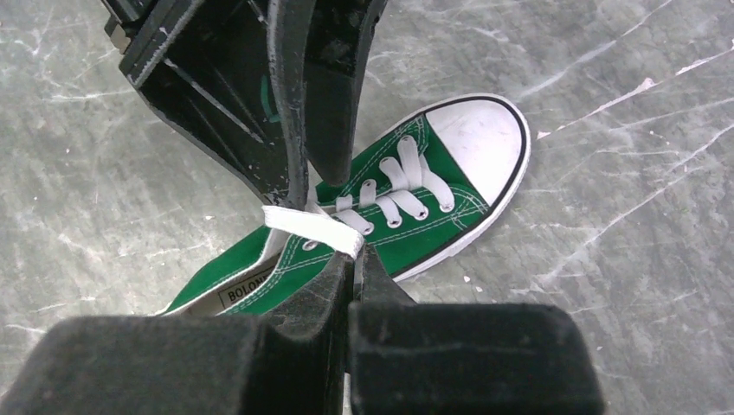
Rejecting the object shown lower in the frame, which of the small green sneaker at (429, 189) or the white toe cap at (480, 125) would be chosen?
the white toe cap
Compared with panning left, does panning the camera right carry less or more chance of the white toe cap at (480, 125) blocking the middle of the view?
more
